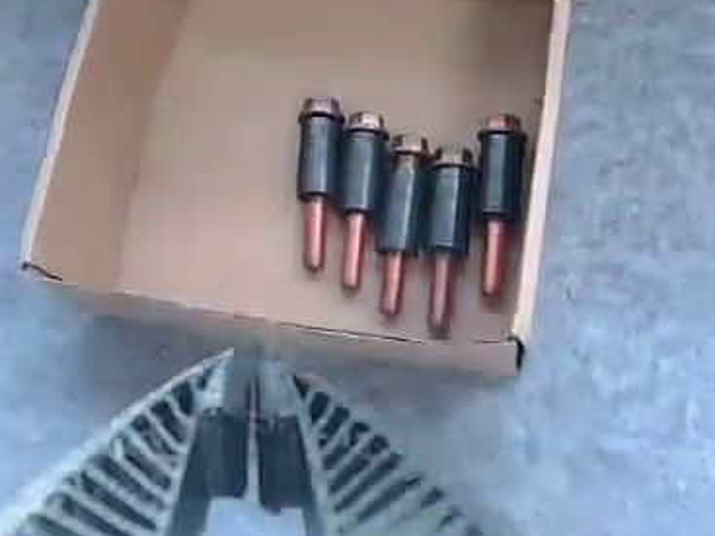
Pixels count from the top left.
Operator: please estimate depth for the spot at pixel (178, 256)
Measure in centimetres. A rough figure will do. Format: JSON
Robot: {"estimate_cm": 39}
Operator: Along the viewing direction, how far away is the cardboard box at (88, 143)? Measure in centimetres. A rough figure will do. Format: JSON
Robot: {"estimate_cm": 37}
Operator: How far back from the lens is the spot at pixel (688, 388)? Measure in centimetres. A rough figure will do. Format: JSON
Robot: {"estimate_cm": 33}
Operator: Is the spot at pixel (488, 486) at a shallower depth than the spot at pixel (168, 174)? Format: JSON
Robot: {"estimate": true}
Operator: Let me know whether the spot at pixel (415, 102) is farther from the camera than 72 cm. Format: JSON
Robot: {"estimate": false}
